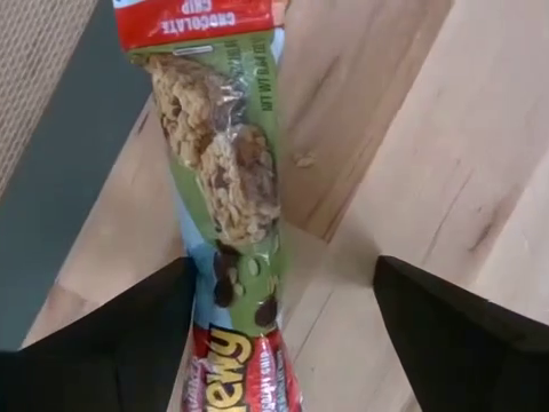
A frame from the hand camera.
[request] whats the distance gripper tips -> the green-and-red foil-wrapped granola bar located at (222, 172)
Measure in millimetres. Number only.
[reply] 38
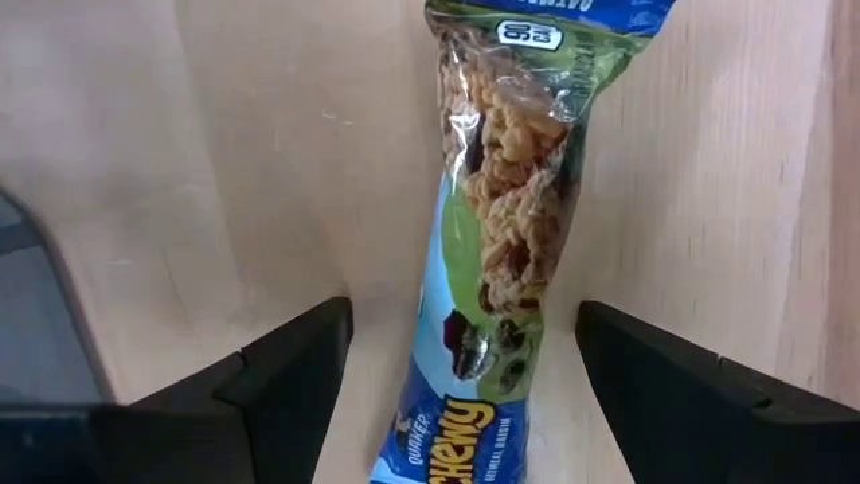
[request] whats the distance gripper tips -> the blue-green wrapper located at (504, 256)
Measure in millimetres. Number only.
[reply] 29
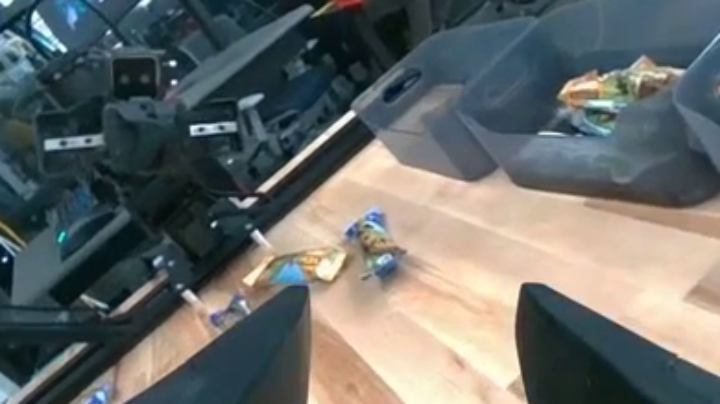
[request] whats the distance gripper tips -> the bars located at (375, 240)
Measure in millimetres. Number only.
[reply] 404
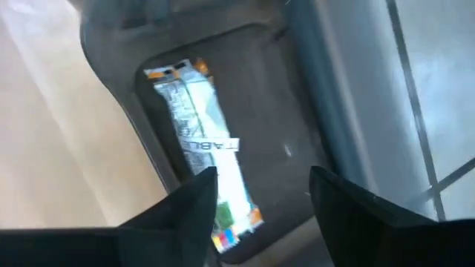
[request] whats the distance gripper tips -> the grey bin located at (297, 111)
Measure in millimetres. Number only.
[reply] 115
